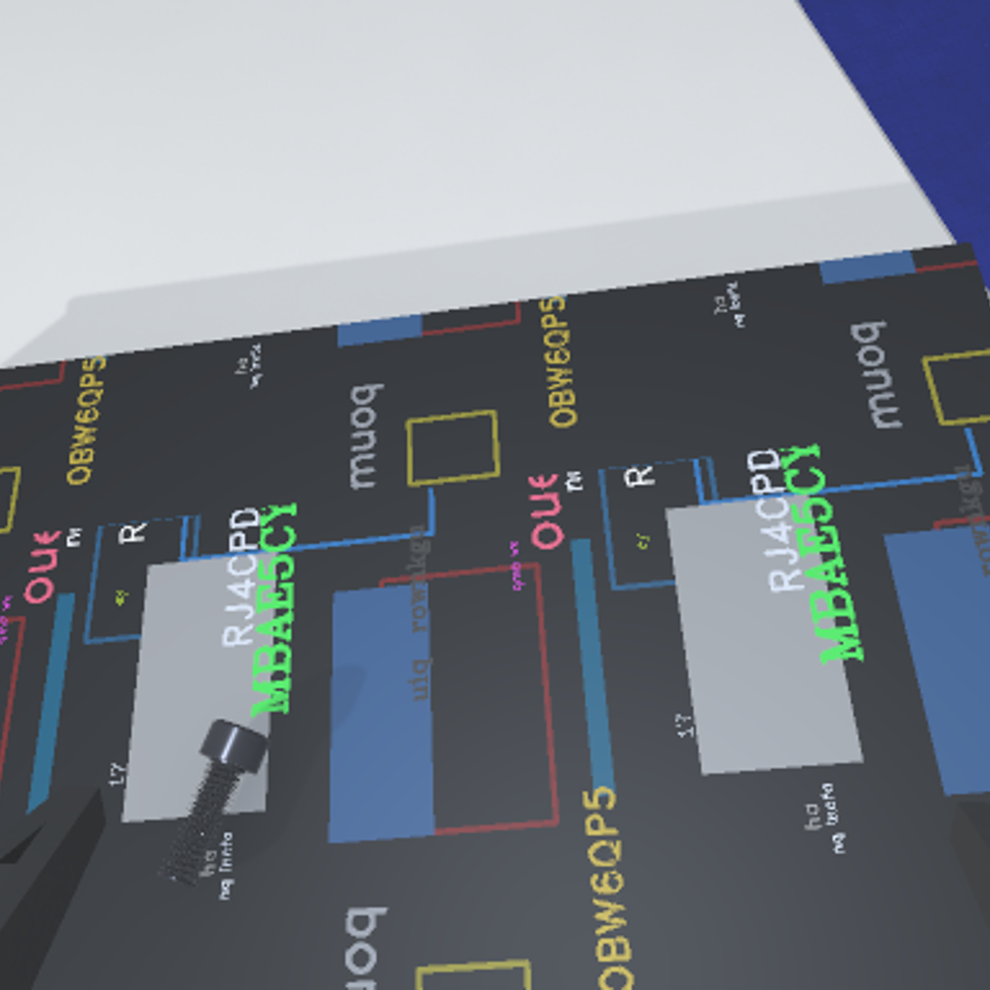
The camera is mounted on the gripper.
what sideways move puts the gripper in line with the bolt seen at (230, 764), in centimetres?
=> left by 4.3
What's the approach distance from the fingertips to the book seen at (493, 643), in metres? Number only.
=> 0.068
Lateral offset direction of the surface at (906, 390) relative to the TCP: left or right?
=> right
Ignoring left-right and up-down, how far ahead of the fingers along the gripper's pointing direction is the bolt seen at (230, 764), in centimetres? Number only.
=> 5.1
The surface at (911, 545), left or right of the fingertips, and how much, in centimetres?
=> right by 6.0
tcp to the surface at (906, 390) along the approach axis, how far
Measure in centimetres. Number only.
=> 9.4
